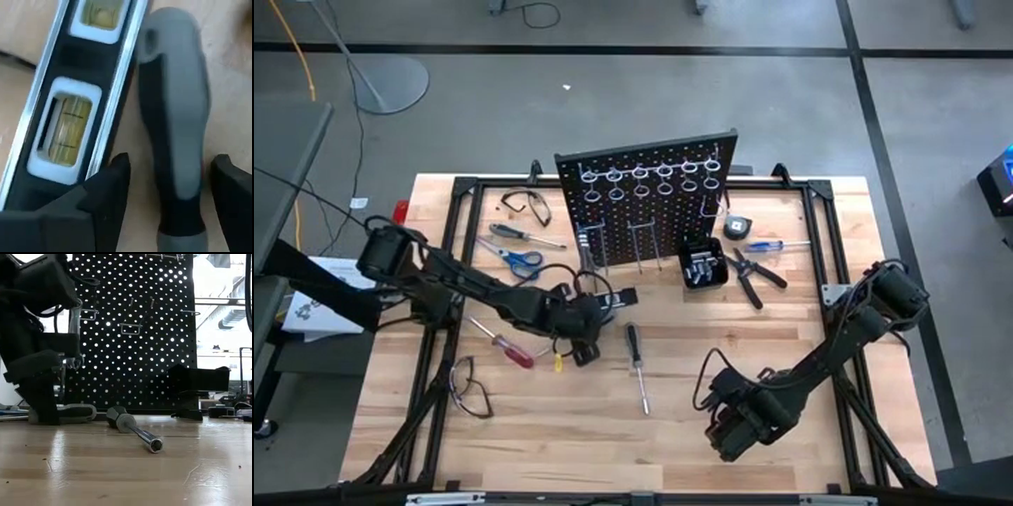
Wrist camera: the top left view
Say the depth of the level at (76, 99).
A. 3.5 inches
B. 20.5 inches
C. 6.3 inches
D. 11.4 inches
A. 3.5 inches
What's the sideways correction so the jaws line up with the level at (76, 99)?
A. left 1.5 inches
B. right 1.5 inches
A. left 1.5 inches
